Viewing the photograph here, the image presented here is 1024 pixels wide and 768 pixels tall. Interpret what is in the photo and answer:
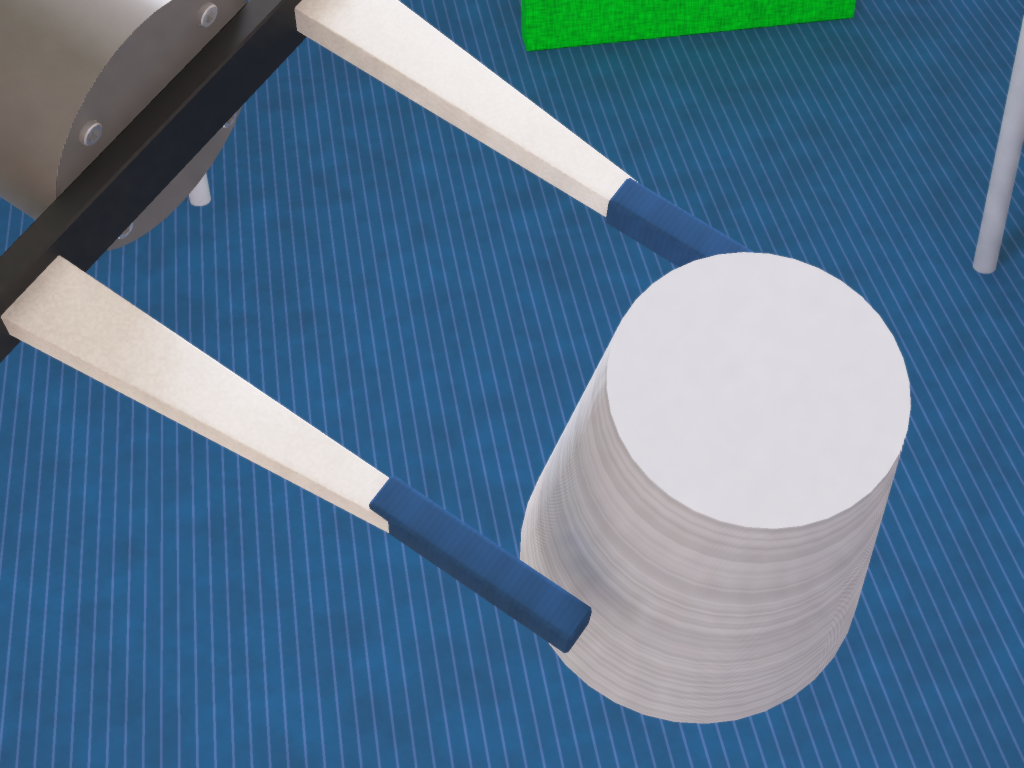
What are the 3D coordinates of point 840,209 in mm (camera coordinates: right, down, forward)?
(432, -229, 2180)

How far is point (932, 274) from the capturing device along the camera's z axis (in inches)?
81.64

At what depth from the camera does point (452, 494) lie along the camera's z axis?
1.810m

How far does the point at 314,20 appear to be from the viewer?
1.115 feet

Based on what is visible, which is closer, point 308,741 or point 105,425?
point 308,741

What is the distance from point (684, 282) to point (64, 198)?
0.397 ft

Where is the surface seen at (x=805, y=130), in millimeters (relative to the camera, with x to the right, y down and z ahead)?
(411, -355, 2320)

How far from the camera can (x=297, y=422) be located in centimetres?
30.2

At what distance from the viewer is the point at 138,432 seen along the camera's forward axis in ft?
6.219

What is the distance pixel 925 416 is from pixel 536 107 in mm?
1620

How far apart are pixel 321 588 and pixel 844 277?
790 millimetres

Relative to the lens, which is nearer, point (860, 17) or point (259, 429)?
point (259, 429)

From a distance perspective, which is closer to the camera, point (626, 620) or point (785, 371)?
point (785, 371)

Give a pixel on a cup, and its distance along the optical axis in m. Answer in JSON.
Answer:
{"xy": [723, 487], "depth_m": 0.259}

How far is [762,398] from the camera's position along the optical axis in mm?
266

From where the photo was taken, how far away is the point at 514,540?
1.757 m

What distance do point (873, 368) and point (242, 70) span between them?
0.145 m

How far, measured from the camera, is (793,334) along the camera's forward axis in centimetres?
27.1
